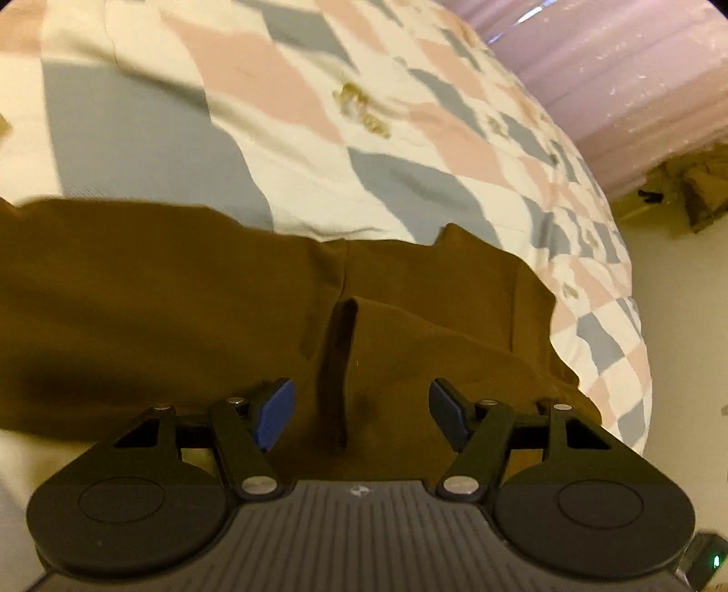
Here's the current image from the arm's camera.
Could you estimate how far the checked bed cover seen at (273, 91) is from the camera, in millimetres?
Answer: Close to 232 millimetres.
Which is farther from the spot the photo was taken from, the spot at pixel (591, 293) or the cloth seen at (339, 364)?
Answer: Probably the spot at pixel (591, 293).
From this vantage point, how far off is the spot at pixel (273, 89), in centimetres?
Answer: That's 23.2 centimetres.
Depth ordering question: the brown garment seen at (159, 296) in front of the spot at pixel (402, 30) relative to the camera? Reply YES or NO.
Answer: YES
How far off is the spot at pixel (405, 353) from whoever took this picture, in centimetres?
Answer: 20.9 centimetres or so.
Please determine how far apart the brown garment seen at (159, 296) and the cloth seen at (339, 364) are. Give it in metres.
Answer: About 0.104 metres, straight-line.
